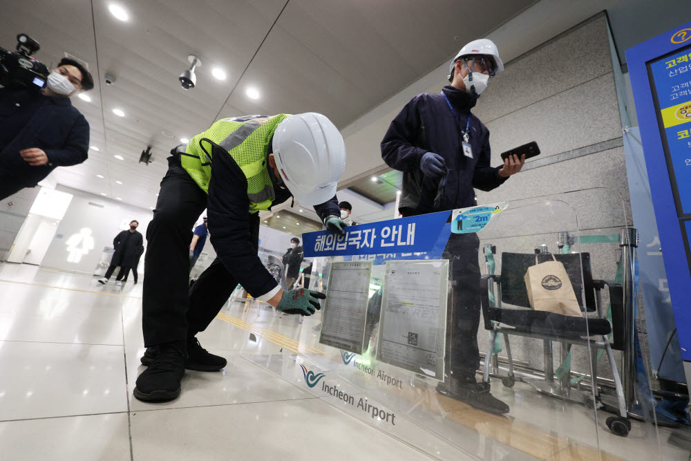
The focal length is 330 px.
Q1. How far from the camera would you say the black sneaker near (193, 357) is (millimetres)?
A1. around 1164 mm

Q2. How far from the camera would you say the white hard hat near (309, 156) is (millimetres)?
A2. around 1044 mm

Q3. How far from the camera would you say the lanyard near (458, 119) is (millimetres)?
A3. around 1392 mm

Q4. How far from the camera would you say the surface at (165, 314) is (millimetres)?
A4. around 1016 mm

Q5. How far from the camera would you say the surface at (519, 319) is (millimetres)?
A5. around 823 mm

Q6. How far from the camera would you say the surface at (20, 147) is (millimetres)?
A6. around 1889 mm

